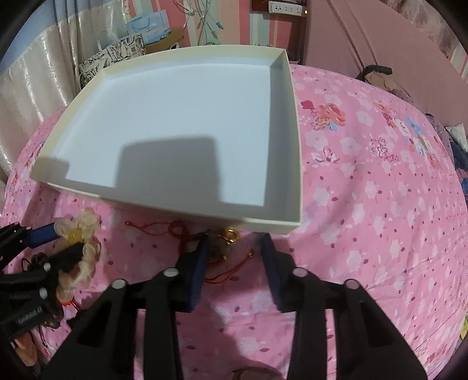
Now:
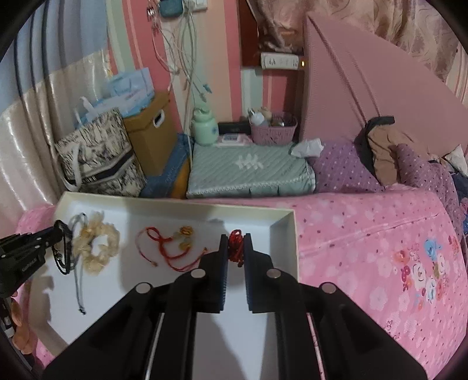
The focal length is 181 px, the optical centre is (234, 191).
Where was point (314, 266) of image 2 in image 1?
[304, 86]
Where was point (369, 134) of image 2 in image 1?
[366, 76]
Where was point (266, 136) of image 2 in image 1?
hidden
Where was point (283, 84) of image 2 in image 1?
[288, 28]
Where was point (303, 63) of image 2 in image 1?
[306, 12]
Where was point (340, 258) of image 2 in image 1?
[324, 87]
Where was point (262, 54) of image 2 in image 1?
[270, 2]
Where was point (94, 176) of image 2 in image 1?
hidden
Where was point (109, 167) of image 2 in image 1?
hidden
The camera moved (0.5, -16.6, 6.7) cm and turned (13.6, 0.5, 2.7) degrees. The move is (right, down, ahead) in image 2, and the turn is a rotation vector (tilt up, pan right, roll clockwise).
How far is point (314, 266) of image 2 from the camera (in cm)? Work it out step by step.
Match in image 1: (304, 86)
Lens distortion: too large to triangulate
Depth ≈ 15.5 cm
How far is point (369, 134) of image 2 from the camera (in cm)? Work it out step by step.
Match in image 1: (366, 76)
Lens distortion: too large to triangulate
Depth ≈ 56.5 cm
